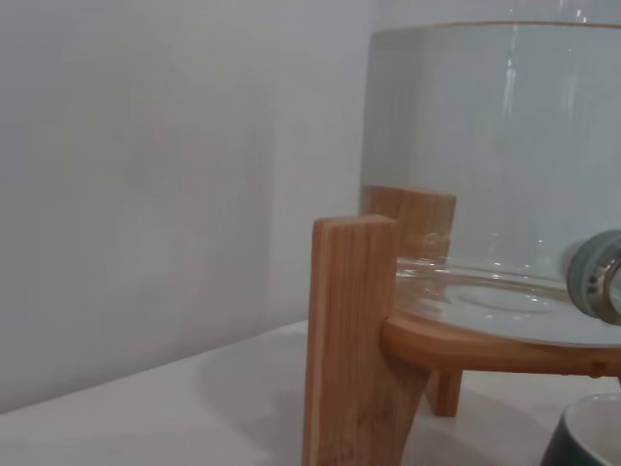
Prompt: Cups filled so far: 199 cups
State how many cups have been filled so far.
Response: 199 cups

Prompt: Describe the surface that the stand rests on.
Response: It rests on a plain white surface next to a pale wall.

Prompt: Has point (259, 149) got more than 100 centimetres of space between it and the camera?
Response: No.

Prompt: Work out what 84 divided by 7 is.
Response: 12

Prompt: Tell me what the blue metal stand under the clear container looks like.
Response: The stand under the clear container isn't blue metal; it is brown wood.

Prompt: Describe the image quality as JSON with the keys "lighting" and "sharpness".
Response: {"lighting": "dim and soft", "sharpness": "slightly soft"}

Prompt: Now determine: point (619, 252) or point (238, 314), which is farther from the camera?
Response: Point (238, 314).

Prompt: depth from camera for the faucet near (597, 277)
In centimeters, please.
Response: 21.0 centimetres.

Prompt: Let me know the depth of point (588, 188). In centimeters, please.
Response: 21.0 centimetres.

